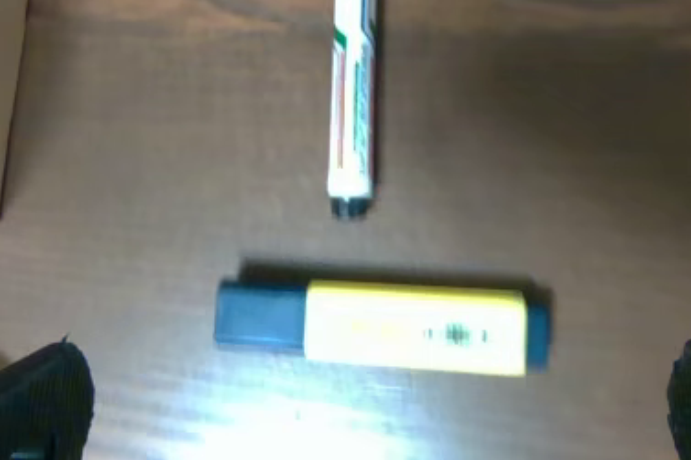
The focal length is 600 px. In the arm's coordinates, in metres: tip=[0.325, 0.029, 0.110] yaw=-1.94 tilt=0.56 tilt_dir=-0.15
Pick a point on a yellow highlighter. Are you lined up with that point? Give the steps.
Yellow highlighter: at (437, 328)
Spot straight below the gripper: (419, 314)
Offset right in the image ~ 0.005 m
Offset up in the image ~ -0.005 m
Image right, in the arm's axes = (cos(yaw), sin(yaw)) = (cos(-1.94), sin(-1.94)) = (-0.361, -0.933)
Image up, in the arm's axes = (-sin(yaw), cos(yaw)) = (0.933, -0.361)
Move = offset right * image right + offset up * image up = 0.005 * (-0.361, -0.933) + (-0.005) * (0.933, -0.361) = (-0.006, -0.003) m
Goal = tip + move = (0.325, 0.029) + (-0.006, -0.003) = (0.319, 0.026) m
Length of the move = sqrt((-0.006)**2 + (-0.003)**2) = 0.007 m
Lined up (within 0.02 m)? 0.007 < 0.02, so yes
